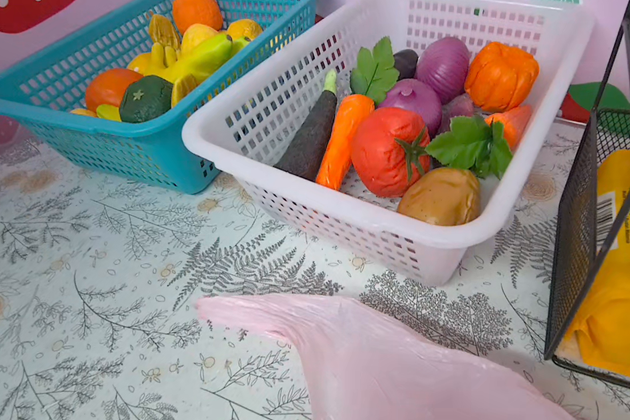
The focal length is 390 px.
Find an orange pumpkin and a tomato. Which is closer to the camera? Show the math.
Orange pumpkin: at (503, 72), depth ≈ 40.1 cm
Tomato: at (392, 132), depth ≈ 33.2 cm
Compare the depths: 33.2 < 40.1
Answer: tomato
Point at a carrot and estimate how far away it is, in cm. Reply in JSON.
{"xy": [358, 106], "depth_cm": 38.3}
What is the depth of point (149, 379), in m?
0.290
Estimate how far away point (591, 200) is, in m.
0.237
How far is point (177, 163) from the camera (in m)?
0.372
